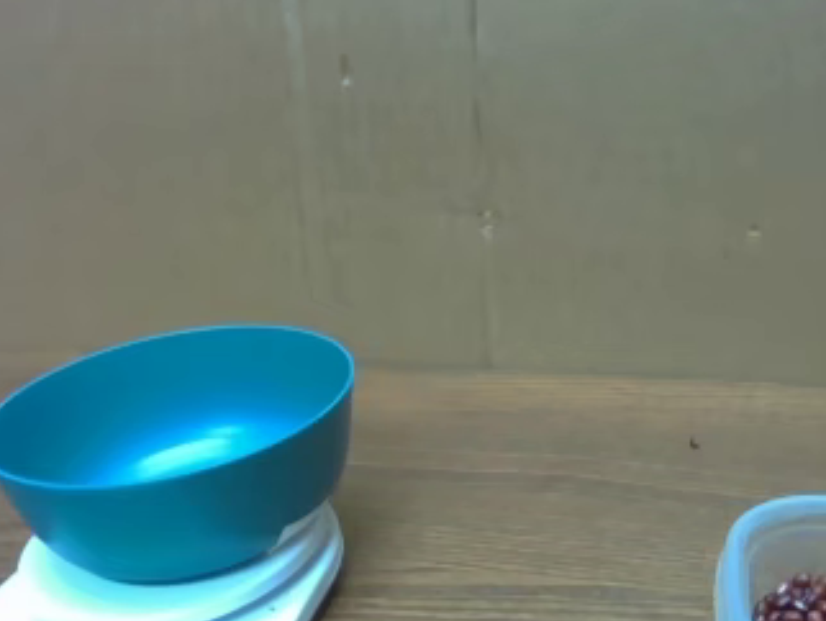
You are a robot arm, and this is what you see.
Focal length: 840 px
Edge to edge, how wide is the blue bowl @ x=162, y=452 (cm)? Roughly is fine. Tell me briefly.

Approximately 14 cm.

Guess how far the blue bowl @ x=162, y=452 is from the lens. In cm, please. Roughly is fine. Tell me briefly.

About 45 cm.

